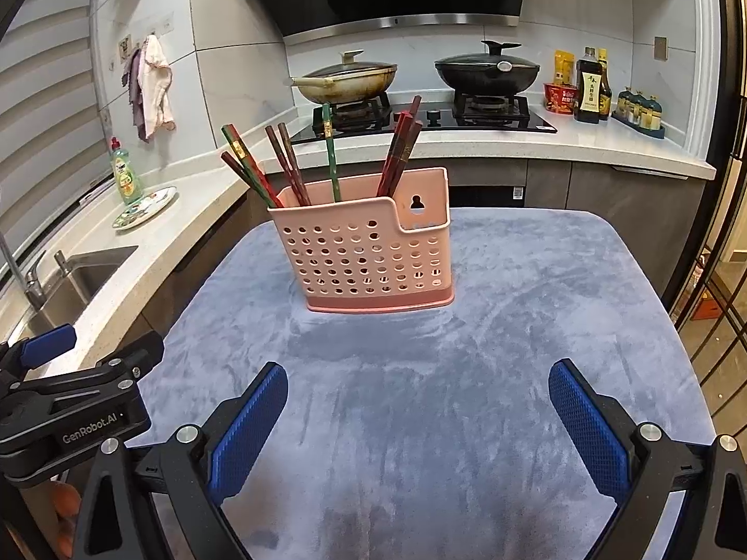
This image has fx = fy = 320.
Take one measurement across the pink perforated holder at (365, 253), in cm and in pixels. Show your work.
Physical size ≈ 15.8 cm
Edges: (356, 176), (370, 312)
Apparent size = sqrt((370 - 356)^2 + (312 - 176)^2) = 137 px
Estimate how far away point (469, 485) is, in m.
0.214
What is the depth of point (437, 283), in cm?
36.1
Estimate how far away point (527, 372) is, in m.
0.292
